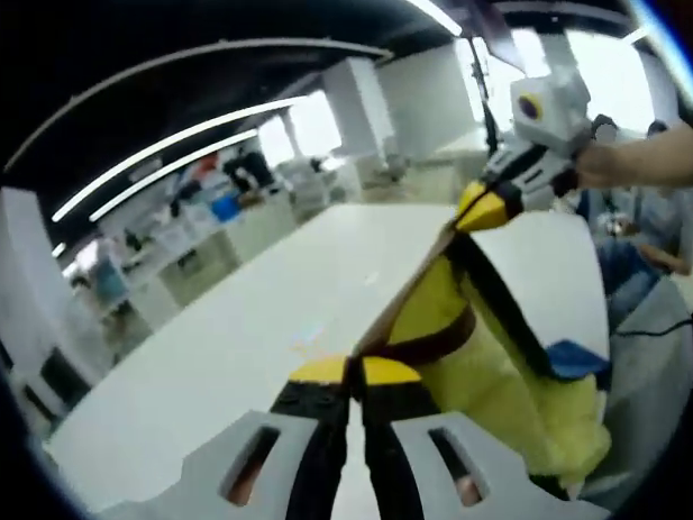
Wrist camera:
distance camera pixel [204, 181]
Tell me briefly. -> That's 454 centimetres.
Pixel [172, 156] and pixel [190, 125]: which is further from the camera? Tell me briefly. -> I think pixel [172, 156].
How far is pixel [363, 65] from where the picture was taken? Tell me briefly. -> Roughly 334 centimetres.
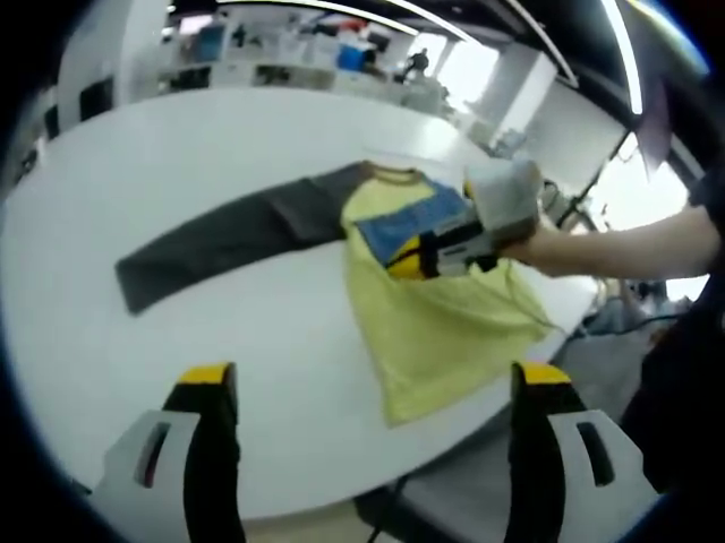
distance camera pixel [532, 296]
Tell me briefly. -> That's 38 centimetres.
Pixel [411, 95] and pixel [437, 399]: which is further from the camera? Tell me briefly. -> I think pixel [411, 95].
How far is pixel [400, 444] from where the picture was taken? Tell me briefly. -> Roughly 18 centimetres.
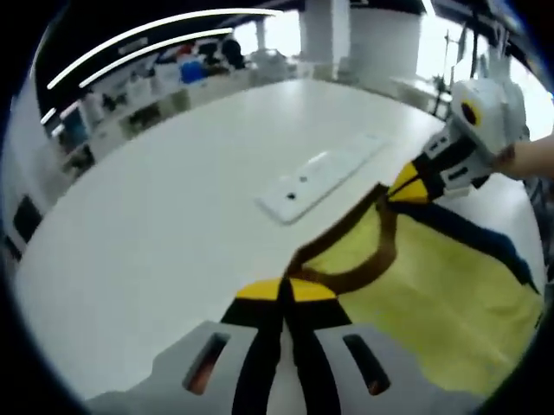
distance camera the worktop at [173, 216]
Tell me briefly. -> That's 20 centimetres.
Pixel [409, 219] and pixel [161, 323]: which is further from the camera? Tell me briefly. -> I think pixel [409, 219].
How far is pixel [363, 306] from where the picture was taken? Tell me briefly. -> Roughly 12 centimetres.
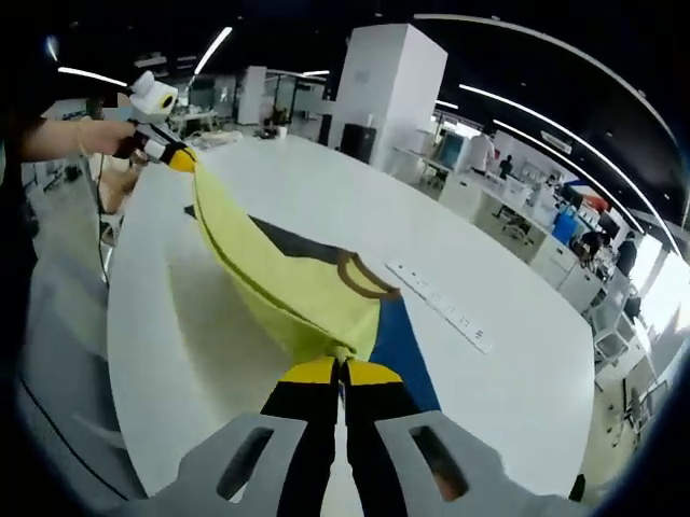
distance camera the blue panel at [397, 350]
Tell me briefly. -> That's 33 centimetres.
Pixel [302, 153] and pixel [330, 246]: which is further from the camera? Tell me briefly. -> I think pixel [302, 153].
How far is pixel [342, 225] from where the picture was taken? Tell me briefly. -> Roughly 60 centimetres.
